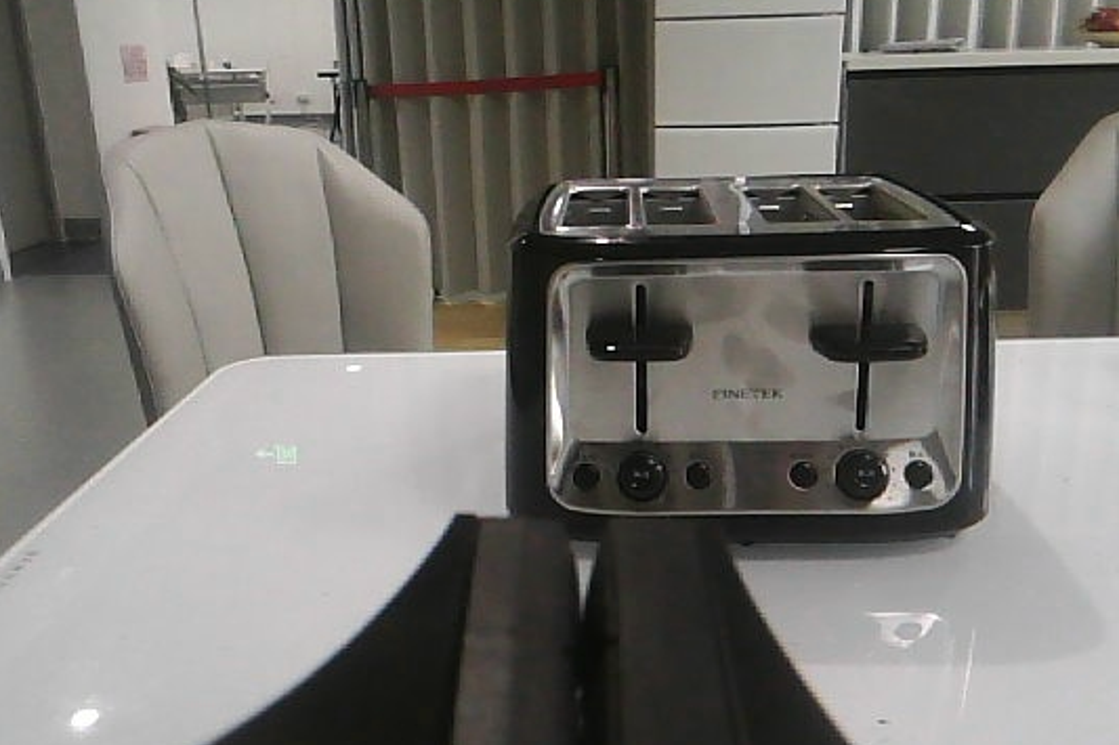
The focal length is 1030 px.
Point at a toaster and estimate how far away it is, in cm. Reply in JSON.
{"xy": [756, 353], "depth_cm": 53.5}
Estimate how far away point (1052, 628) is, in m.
0.489
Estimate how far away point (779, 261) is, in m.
0.518
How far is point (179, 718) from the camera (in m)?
0.439
